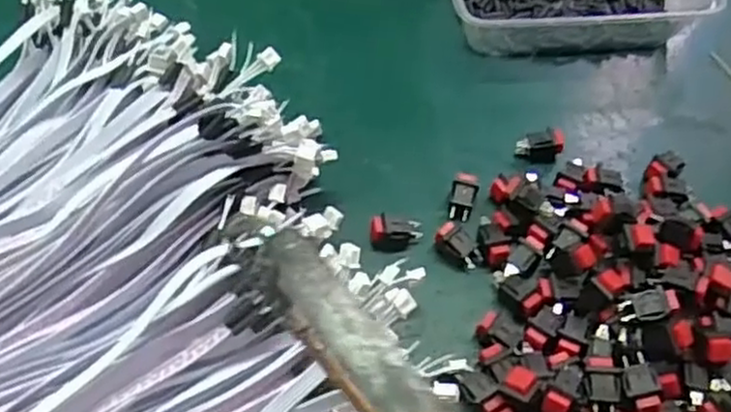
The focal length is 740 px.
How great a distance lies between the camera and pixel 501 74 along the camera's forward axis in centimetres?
45.5

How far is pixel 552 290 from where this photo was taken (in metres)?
0.346

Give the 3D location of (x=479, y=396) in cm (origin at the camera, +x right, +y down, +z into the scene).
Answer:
(4.8, 8.1, 31.4)

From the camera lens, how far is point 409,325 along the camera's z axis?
0.343m

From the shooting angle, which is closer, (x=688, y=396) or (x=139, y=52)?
(x=688, y=396)

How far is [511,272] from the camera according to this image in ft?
1.164

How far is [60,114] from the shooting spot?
0.361 m

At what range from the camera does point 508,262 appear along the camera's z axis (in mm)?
358

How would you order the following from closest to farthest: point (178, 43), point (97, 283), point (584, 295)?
1. point (97, 283)
2. point (584, 295)
3. point (178, 43)

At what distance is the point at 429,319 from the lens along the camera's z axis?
0.347m

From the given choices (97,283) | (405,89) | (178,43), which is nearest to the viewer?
(97,283)

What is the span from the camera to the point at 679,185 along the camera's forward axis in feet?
1.279

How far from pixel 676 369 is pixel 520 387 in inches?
2.80

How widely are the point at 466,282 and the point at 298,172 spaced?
0.100 m

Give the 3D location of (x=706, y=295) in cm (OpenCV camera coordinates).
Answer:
(15.8, 4.1, 34.3)

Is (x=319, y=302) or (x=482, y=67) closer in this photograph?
(x=319, y=302)

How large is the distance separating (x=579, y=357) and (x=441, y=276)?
0.076 meters

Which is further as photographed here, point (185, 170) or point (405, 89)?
point (405, 89)

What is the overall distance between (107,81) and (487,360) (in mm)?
228

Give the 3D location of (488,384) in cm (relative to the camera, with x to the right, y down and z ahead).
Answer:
(5.3, 7.6, 31.6)

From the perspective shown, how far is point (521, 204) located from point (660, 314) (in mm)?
81

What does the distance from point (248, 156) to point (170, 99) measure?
0.213 ft

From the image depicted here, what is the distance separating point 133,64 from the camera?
37.0 cm
